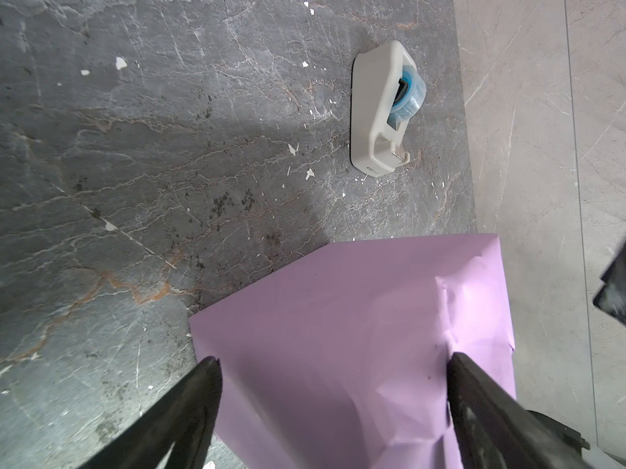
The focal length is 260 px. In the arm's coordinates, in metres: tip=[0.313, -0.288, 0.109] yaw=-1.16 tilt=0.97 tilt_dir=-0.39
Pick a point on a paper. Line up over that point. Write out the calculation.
Paper: at (345, 310)
Going straight down, the gripper lands at: (331, 374)
Offset right in the picture ≈ 0.007 m
Offset up in the picture ≈ 0.020 m
Picture right, in the arm's axes = (cos(yaw), sin(yaw)) = (cos(-1.16), sin(-1.16)) = (0.399, -0.917)
Picture up, in the arm's axes = (-sin(yaw), cos(yaw)) = (0.917, 0.399)
Move = offset right × picture right + offset up × picture up = 0.007 × (0.399, -0.917) + 0.020 × (0.917, 0.399) = (0.021, 0.002) m
New position = tip + move = (0.313, -0.288) + (0.021, 0.002) = (0.334, -0.286) m
Distance to move = √(0.021² + 0.002²) = 0.021 m
Lined up to begin with (within 0.02 m)? 0.021 ≥ 0.02, so no
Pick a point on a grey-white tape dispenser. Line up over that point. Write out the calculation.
Grey-white tape dispenser: at (381, 113)
Going straight down, the gripper lands at: (331, 374)
Offset right in the picture ≈ 0.132 m
Offset up in the picture ≈ 0.170 m
Picture right, in the arm's axes = (cos(yaw), sin(yaw)) = (cos(-1.16), sin(-1.16)) = (0.399, -0.917)
Picture up, in the arm's axes = (-sin(yaw), cos(yaw)) = (0.917, 0.399)
Move = offset right × picture right + offset up × picture up = 0.132 × (0.399, -0.917) + 0.170 × (0.917, 0.399) = (0.209, -0.053) m
New position = tip + move = (0.313, -0.288) + (0.209, -0.053) = (0.522, -0.341) m
Distance to move = √(0.209² + (-0.053)²) = 0.216 m
Lined up to begin with (within 0.02 m)? 0.216 ≥ 0.02, so no
